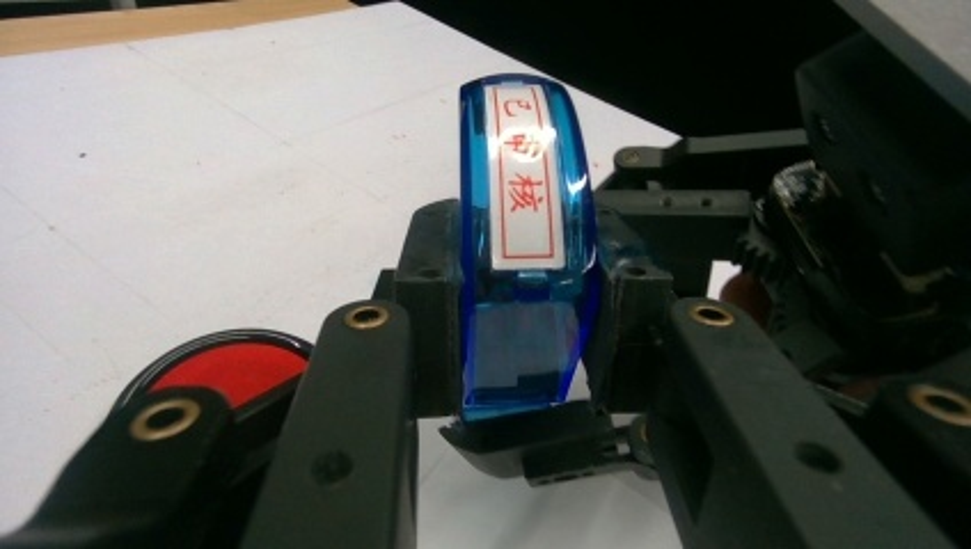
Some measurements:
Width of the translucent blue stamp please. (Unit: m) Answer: 0.024 m
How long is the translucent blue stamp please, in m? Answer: 0.073 m
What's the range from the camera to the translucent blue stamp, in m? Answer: 0.088 m
